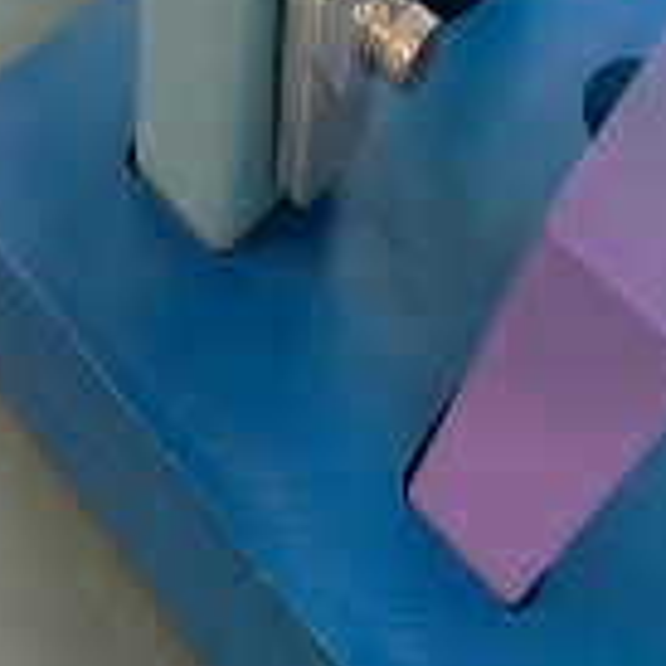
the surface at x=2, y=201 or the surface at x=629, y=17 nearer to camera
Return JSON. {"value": "surface at x=2, y=201"}
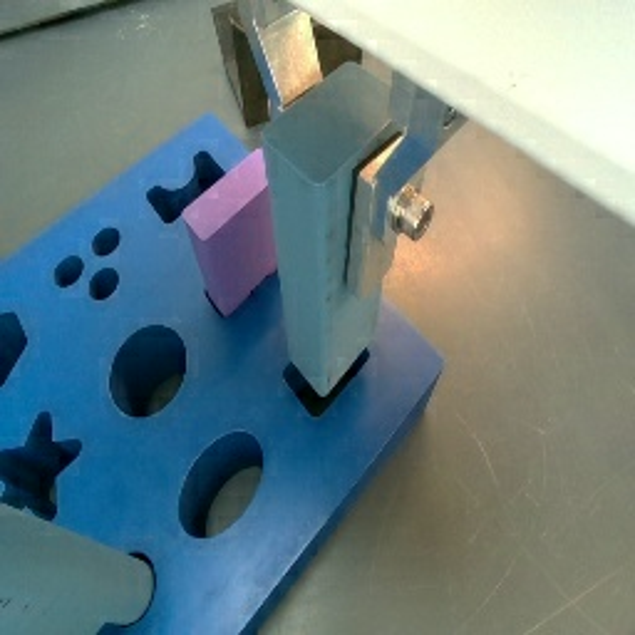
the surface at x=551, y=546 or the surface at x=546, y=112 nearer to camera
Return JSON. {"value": "surface at x=546, y=112"}
